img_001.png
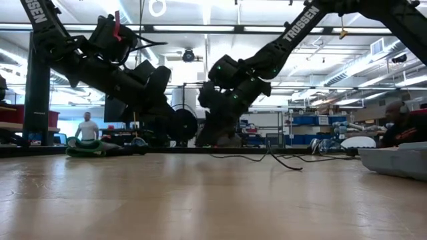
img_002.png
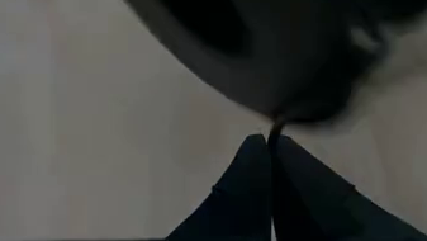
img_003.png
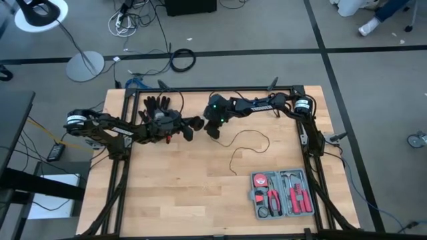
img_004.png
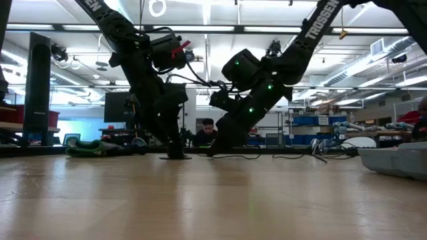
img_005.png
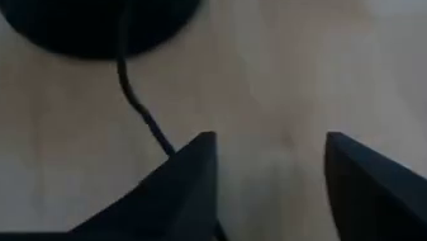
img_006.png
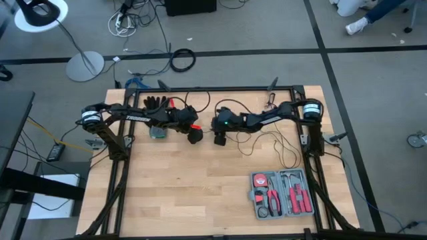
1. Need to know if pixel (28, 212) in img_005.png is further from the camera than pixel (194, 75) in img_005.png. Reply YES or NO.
NO
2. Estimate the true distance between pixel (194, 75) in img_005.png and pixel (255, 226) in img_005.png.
Around 49 mm
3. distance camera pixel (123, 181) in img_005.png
Around 114 mm
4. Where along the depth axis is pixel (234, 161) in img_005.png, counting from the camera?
Around 124 mm
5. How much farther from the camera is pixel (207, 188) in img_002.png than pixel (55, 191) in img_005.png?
50 mm
